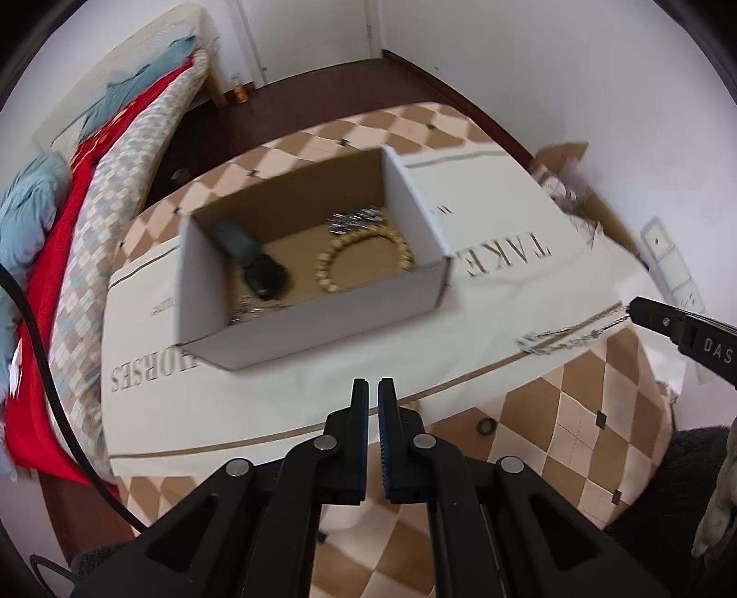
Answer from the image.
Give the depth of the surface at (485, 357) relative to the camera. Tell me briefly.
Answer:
It's 20 centimetres away.
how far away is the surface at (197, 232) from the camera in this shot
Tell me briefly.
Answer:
20 centimetres from the camera.
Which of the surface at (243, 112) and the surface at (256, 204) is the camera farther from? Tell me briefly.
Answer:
I think the surface at (243, 112).
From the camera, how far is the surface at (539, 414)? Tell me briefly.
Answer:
I'd estimate 18 centimetres.
